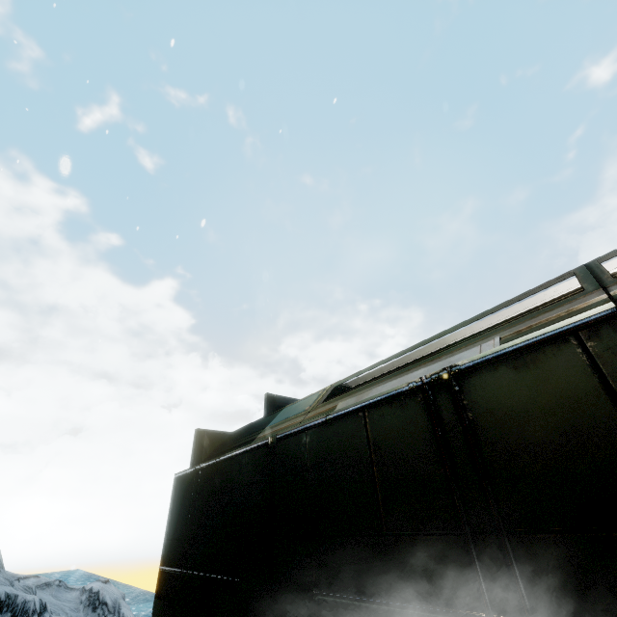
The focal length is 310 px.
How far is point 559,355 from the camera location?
6.31 ft

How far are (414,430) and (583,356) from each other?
4.12 feet

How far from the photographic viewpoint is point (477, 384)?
2248 millimetres

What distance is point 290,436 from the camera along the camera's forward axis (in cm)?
375

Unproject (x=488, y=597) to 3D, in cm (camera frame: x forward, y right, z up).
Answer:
(182, 106, -171)

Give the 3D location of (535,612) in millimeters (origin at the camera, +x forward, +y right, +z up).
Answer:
(1649, 1214, -1626)

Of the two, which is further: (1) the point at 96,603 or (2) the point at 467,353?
(1) the point at 96,603

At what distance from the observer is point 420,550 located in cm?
219

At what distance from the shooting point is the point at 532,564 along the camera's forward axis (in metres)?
1.72

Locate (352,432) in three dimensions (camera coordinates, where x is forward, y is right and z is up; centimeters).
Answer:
(302, 43, -121)

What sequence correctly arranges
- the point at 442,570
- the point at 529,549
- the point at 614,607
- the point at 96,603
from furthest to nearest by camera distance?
the point at 96,603
the point at 442,570
the point at 529,549
the point at 614,607

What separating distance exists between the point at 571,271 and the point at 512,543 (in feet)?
8.25

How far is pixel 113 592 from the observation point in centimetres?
973

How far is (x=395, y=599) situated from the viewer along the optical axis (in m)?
2.22

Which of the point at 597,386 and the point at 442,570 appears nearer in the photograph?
the point at 597,386

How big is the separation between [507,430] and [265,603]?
10.1 ft

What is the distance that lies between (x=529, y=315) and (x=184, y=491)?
20.0 feet

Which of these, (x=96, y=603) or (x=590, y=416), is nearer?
(x=590, y=416)

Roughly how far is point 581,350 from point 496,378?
505 millimetres

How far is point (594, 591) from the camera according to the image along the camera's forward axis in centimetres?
151

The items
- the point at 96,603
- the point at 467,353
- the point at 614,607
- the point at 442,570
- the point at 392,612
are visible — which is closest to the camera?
the point at 614,607

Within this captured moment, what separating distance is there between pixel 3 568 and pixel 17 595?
1319 millimetres

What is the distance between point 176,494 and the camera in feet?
19.3
